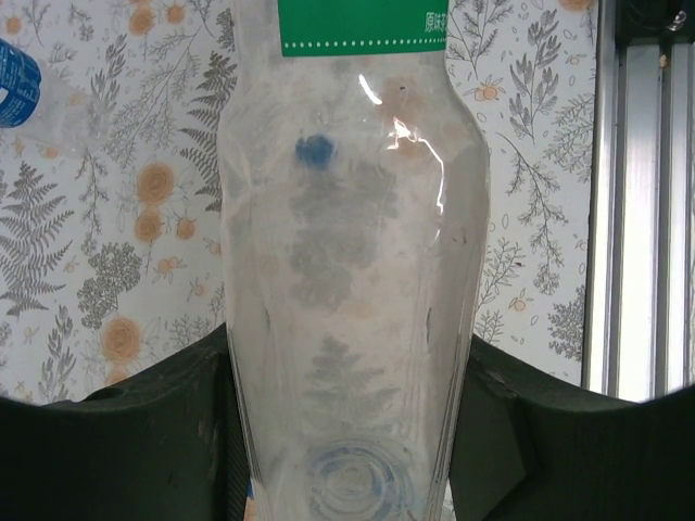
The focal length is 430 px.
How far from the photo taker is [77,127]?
0.415m

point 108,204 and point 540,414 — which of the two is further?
point 108,204

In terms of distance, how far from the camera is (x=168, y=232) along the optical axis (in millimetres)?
387

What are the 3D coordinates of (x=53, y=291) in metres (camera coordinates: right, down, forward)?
(-0.279, 0.029, 0.405)

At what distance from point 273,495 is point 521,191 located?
293 millimetres

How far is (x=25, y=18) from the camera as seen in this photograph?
463 mm

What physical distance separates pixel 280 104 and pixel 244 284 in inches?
1.38

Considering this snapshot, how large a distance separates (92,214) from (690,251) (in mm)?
500

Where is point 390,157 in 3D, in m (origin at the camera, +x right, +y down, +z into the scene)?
(0.008, -0.018, 0.074)

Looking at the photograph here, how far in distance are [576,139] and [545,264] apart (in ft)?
0.326

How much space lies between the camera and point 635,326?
11.67 inches

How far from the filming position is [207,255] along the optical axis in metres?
0.375

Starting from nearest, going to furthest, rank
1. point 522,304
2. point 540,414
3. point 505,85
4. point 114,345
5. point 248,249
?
point 540,414 → point 248,249 → point 522,304 → point 505,85 → point 114,345

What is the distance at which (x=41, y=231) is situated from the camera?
41.8 centimetres

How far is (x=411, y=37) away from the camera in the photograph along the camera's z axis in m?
0.070

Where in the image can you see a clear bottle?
(348, 271)

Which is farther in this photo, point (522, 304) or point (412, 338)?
point (522, 304)

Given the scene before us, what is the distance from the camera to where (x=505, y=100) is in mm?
338
